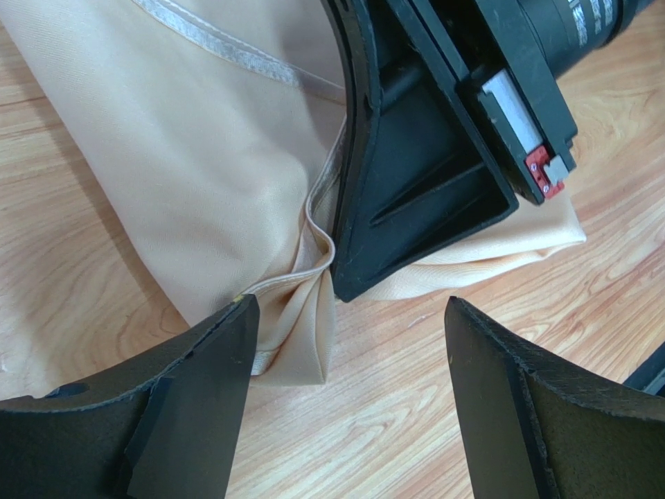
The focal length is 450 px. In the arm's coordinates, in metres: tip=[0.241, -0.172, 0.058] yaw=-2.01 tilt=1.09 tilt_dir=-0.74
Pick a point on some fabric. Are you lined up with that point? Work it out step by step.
Fabric: pixel (191, 84)
Where the gripper would land if it went straight down: (313, 311)
Gap right in the image ≈ -0.049 m
Gap up in the image ≈ 0.088 m
Image right, in the arm's axes = (cos(yaw), sin(yaw)) = (cos(-2.01), sin(-2.01)) = (-0.425, -0.905)
Image up, in the arm's axes = (-sin(yaw), cos(yaw)) = (0.905, -0.425)
Move = gap right * image right + gap up * image up = -0.049 * (-0.425, -0.905) + 0.088 * (0.905, -0.425) = (0.100, 0.007) m
Goal = tip + move = (0.241, -0.172) + (0.100, 0.007) = (0.341, -0.165) m
Distance to move = sqrt(0.100^2 + 0.007^2) = 0.100 m
Lined up (within 0.02 m)? 0.100 >= 0.02, so no
